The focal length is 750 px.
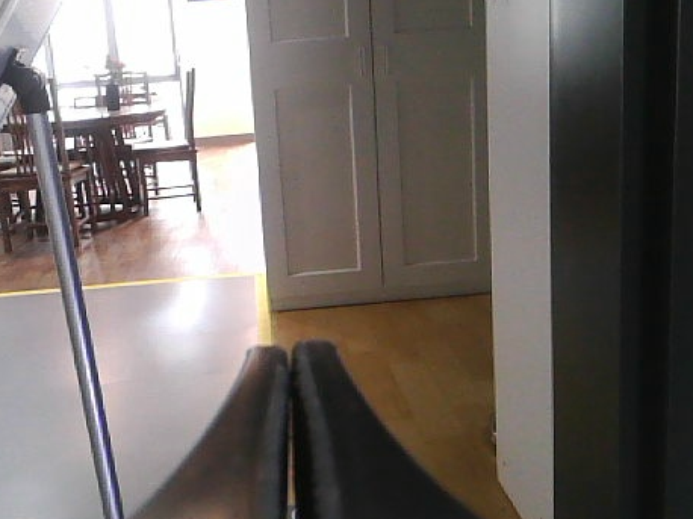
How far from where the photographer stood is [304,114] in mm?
2428

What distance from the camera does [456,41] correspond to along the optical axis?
2.411 m

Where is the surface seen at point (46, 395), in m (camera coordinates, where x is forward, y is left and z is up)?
(2.348, 0.943, -0.428)

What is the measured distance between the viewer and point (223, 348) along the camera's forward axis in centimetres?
246.8

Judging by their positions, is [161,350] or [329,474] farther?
[161,350]

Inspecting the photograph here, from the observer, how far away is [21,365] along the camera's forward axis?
258.1 centimetres

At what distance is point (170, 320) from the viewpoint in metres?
2.776

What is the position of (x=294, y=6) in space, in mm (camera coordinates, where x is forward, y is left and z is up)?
(2319, 163, 794)

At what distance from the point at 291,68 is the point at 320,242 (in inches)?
23.27

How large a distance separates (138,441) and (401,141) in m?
1.238

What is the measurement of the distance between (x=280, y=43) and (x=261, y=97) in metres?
0.185

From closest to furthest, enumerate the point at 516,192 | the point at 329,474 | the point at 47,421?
1. the point at 329,474
2. the point at 516,192
3. the point at 47,421

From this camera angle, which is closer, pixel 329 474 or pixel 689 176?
pixel 329 474

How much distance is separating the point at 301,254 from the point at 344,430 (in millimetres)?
2479

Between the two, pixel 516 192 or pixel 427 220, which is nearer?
pixel 516 192

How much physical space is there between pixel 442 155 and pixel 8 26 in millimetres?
1951

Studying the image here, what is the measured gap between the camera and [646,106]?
0.339 metres

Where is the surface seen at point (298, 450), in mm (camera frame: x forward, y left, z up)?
(100, 6, -25)

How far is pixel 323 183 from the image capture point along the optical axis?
250.5cm

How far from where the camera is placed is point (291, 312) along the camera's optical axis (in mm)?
2650

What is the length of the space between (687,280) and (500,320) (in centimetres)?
118.4

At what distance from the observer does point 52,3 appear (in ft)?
2.458

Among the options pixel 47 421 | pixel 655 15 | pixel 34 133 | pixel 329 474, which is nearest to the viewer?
pixel 329 474
